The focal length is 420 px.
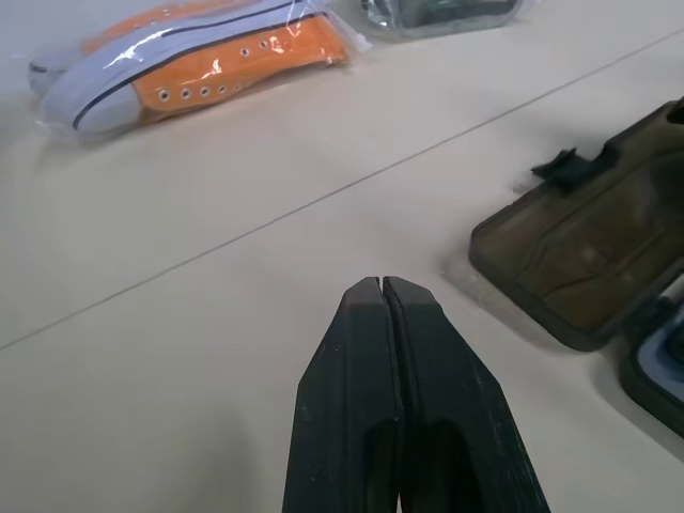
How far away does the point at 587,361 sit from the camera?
0.18 meters

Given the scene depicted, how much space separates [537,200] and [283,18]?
0.28 meters

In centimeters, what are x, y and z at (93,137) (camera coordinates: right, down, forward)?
(-20.5, -10.2, 34.8)

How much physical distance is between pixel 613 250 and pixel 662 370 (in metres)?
0.07

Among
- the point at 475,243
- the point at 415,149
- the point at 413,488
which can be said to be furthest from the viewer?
the point at 415,149

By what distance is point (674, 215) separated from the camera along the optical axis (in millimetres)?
221

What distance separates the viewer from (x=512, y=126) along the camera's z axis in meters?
0.31

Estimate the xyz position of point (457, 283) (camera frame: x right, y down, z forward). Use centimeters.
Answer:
(5.9, 1.2, 21.3)

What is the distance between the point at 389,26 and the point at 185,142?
258 millimetres

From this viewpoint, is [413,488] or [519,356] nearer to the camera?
[413,488]

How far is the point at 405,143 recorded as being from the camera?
1.019 feet

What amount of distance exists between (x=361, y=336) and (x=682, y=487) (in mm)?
153

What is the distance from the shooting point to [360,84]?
390 mm

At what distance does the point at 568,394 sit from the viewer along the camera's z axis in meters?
0.17

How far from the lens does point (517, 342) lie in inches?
7.36

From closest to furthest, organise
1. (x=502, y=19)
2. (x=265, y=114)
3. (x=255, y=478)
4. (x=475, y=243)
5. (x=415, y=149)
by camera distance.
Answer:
1. (x=255, y=478)
2. (x=475, y=243)
3. (x=415, y=149)
4. (x=265, y=114)
5. (x=502, y=19)

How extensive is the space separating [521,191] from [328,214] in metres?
0.12

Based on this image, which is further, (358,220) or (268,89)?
(268,89)

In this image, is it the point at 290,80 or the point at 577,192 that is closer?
the point at 577,192

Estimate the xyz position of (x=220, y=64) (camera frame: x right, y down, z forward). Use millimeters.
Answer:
(-100, -163, 351)

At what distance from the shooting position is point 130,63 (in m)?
0.32

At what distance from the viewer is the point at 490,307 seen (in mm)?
201

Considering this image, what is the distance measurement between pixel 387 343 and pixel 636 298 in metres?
0.17
